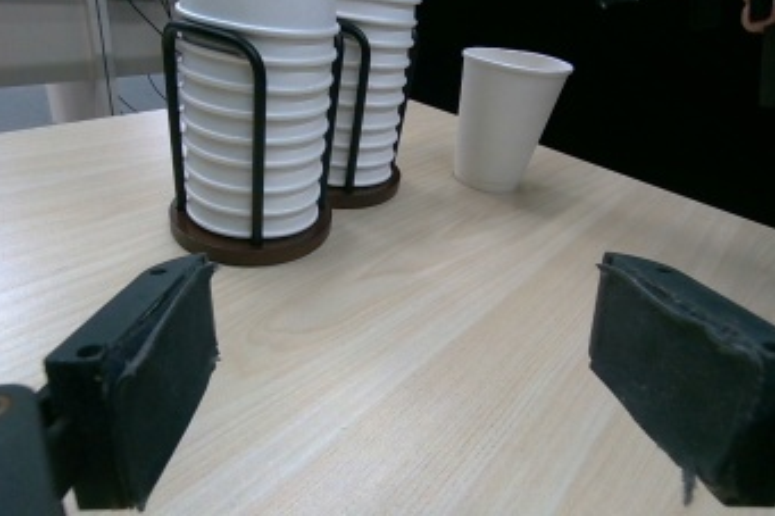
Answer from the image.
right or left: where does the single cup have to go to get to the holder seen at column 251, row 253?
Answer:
Left
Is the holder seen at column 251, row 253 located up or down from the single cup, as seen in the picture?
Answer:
Down
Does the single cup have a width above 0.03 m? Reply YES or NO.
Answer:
YES
